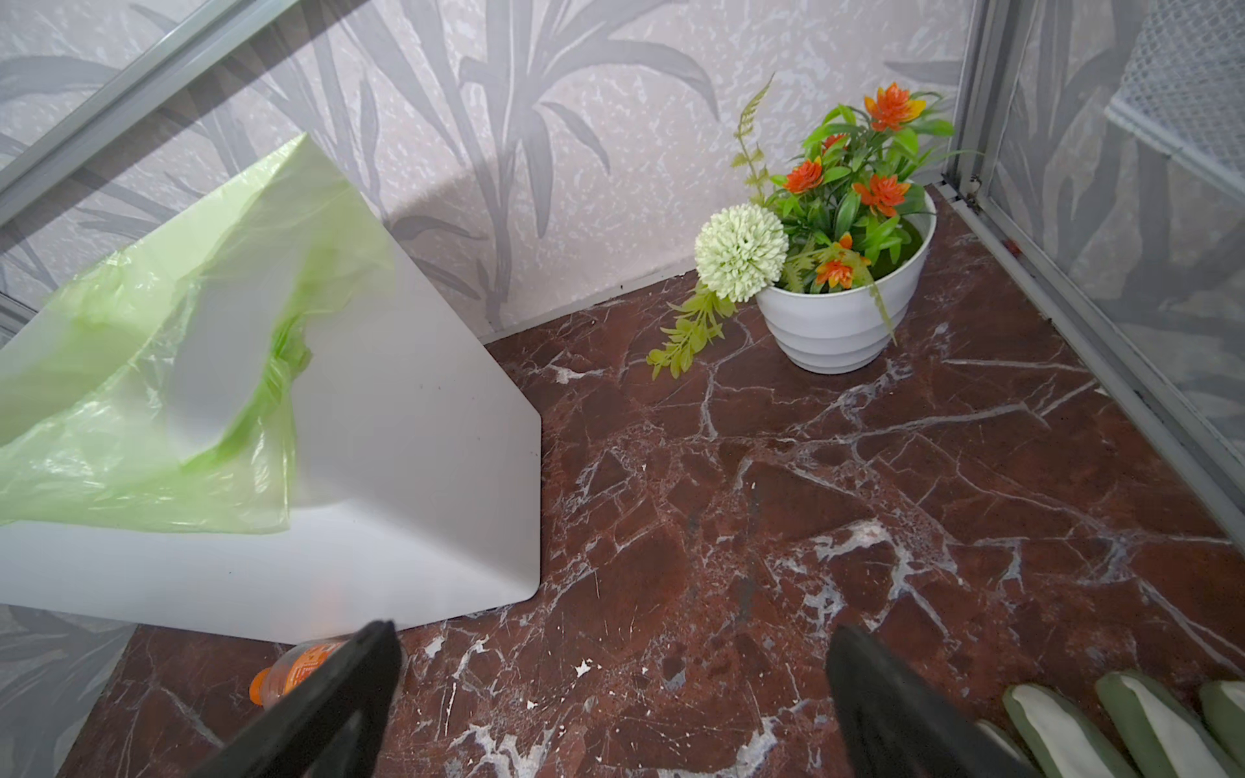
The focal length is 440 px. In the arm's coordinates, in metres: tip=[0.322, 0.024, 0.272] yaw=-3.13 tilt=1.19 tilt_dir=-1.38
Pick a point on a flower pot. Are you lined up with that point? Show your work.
Flower pot: at (832, 336)
Where the gripper would land if lowered vertically: (767, 727)
Error right in the picture ≈ 0.109 m
Error up in the picture ≈ 0.222 m
Picture right, in the arm's axes = (cos(yaw), sin(yaw)) = (cos(-3.13), sin(-3.13)) = (-1.000, -0.012)
Picture up, in the arm's axes = (-sin(yaw), cos(yaw)) = (0.012, -1.000)
Move = error right · picture right + error up · picture up = 0.109 · (-1.000, -0.012) + 0.222 · (0.012, -1.000) = (-0.106, -0.223) m
Target = tip + move = (0.322, 0.024) + (-0.106, -0.223) = (0.216, -0.199) m
Distance to move = √((-0.106)² + (-0.223)²) = 0.247 m
Lined up (within 0.02 m)? 0.247 ≥ 0.02, so no
